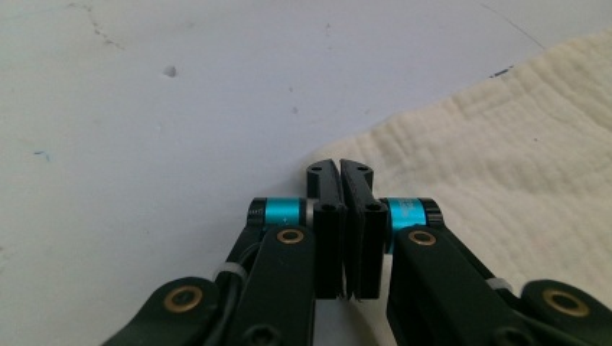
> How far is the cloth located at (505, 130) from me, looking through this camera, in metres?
Its depth is about 0.146 m.
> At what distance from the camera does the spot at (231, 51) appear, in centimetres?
Maybe 15.4 cm.
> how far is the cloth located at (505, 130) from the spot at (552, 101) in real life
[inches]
1.5 in or so.
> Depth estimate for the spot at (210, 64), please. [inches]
It's roughly 5.8 in from the lens.
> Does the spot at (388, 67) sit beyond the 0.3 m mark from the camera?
No
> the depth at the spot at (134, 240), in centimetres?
10.4 cm or so.
